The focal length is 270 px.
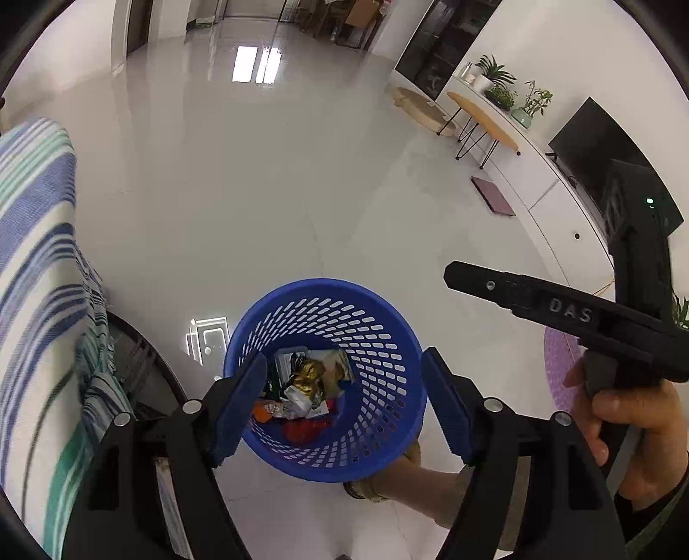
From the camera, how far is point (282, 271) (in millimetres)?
639

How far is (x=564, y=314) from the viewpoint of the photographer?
0.088 m

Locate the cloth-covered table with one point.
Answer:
(35, 280)

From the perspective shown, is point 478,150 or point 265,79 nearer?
point 265,79

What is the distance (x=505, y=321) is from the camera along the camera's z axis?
846 millimetres

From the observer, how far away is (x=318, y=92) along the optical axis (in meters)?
1.262

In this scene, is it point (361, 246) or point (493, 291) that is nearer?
point (493, 291)

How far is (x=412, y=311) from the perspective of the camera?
2.354ft

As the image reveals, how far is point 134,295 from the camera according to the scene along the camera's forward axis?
47.3 centimetres

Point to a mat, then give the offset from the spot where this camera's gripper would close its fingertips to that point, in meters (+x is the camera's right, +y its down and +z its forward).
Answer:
(493,196), offset (0.856, -0.561, 1.141)

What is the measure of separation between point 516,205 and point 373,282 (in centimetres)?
124.0

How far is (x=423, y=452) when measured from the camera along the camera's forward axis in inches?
20.98

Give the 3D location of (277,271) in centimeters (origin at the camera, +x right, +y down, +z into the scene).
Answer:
(-16.3, -4.2, 63.4)

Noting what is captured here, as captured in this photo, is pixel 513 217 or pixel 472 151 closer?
pixel 513 217

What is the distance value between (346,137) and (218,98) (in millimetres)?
699

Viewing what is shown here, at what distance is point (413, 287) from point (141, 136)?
1.182 metres

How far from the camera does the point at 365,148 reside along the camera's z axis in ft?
3.453

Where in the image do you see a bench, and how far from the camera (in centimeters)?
[482, 116], 121.1 centimeters

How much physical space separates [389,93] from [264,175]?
1.590 meters

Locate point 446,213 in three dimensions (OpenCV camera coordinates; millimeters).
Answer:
(427, -313, 1011)

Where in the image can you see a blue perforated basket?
[379, 345]
